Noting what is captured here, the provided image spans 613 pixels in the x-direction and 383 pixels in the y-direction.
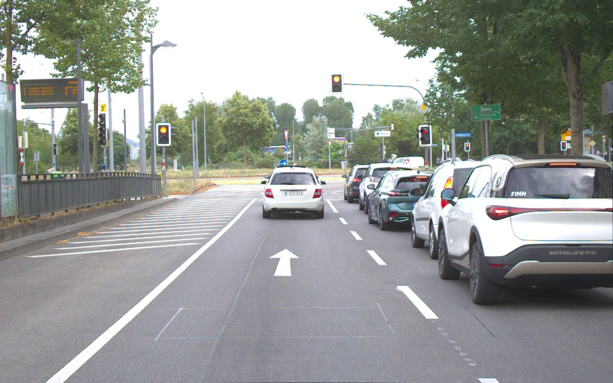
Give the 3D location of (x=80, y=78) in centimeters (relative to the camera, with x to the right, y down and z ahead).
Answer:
(-599, -289, 2926)

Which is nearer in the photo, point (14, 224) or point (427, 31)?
point (14, 224)

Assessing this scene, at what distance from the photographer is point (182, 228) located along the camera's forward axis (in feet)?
85.4

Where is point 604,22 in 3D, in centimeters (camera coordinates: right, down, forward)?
(622, -341, 2270)

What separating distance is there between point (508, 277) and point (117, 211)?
20540 mm

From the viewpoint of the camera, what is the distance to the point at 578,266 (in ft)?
36.5

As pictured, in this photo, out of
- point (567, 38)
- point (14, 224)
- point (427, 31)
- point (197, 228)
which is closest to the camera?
point (14, 224)

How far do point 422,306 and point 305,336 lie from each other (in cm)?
249

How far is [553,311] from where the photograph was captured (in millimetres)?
11344

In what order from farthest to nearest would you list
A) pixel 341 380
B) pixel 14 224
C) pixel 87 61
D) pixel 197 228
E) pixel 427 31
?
pixel 427 31
pixel 87 61
pixel 197 228
pixel 14 224
pixel 341 380

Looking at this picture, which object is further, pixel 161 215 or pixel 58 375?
pixel 161 215

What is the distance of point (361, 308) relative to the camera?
11440 millimetres

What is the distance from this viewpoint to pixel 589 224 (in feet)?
36.7

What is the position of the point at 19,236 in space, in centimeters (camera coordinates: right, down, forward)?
(-524, 89, 2011)

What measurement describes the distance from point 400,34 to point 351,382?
2510 centimetres

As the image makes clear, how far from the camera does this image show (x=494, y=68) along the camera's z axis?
29858 mm

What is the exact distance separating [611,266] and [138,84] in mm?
24229

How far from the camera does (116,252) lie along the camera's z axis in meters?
19.0

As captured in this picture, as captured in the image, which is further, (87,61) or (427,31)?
(427,31)

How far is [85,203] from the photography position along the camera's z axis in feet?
88.1

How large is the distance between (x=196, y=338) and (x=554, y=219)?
13.2 feet

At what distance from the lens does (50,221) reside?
2242 centimetres

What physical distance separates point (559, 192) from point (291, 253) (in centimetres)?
772
